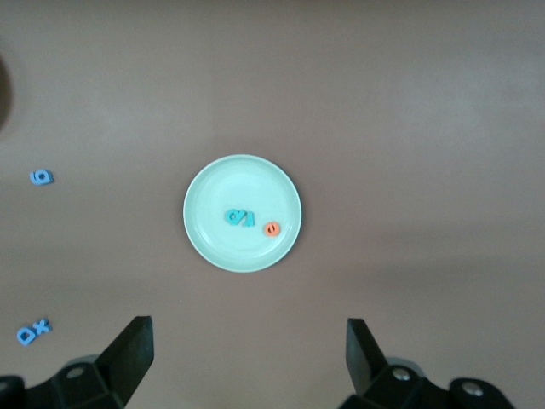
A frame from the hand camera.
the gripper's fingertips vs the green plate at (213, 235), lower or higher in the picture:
lower
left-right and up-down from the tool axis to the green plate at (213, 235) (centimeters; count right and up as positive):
(-9, -4)
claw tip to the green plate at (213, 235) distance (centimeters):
42
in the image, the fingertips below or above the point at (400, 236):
below
